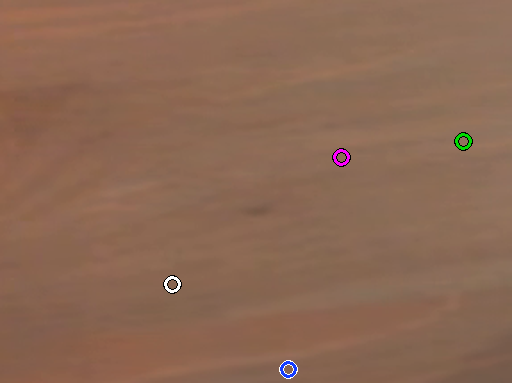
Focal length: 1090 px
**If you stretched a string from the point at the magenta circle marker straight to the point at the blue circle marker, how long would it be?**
0.039 m

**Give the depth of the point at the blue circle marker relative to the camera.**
0.190 m

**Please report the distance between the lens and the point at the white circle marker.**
0.195 m

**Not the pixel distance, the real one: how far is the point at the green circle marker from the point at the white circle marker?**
0.058 m

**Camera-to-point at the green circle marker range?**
0.196 m

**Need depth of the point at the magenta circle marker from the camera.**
0.197 m

